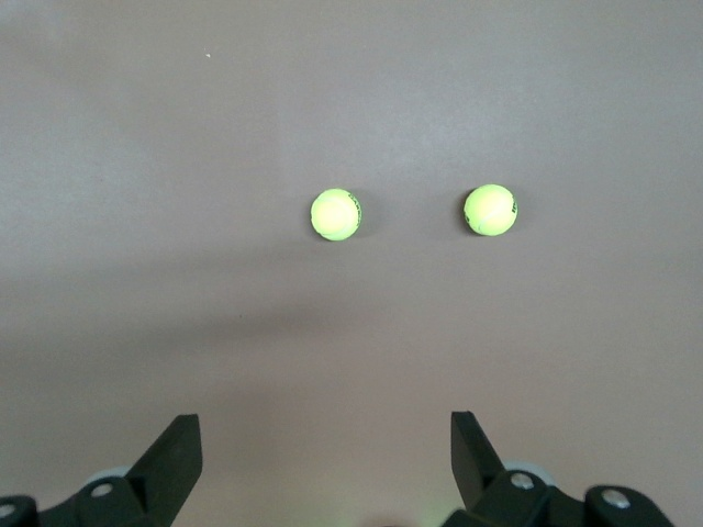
What's the grasp width for the yellow-green tennis ball at <491, 205>? Answer in millimetres. Leave out the unit.
=> 67
distance from camera to the yellow-green tennis ball at <491, 205>? Answer in millimetres. Leave out the unit.
=> 542
